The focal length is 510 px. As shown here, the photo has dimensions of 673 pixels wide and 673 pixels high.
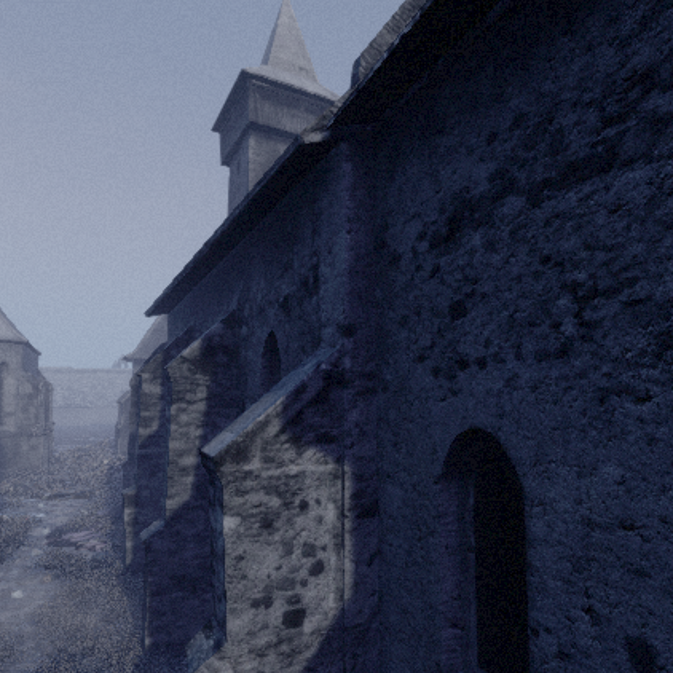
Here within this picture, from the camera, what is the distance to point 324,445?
16.6 ft

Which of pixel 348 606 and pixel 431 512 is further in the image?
pixel 348 606

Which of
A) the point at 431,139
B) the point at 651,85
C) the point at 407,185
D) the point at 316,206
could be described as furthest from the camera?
the point at 316,206

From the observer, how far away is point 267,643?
15.1ft

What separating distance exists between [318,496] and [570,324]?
9.84 ft

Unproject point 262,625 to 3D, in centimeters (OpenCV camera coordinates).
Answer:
(-67, 268, 460)

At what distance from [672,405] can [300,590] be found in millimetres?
3739

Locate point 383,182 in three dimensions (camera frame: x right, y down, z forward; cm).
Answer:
(50, -156, 532)

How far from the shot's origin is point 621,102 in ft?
9.41

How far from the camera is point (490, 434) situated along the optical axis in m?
3.96

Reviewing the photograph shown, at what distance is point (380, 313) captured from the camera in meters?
5.27

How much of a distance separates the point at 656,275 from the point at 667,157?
0.61 metres

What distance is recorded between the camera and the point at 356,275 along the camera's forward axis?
5333 mm

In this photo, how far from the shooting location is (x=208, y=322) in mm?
11487

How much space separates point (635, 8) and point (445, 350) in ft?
8.17

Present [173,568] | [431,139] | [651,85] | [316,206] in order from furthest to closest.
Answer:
[173,568] → [316,206] → [431,139] → [651,85]

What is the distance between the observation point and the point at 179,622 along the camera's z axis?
325 inches

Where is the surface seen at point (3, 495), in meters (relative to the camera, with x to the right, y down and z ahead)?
(-14.17, 6.88, 22.66)

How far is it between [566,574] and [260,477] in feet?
9.14

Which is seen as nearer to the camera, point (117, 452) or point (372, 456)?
point (372, 456)

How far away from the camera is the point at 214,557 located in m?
4.94

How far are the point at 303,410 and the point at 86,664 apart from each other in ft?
21.6

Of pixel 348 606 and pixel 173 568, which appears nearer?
pixel 348 606
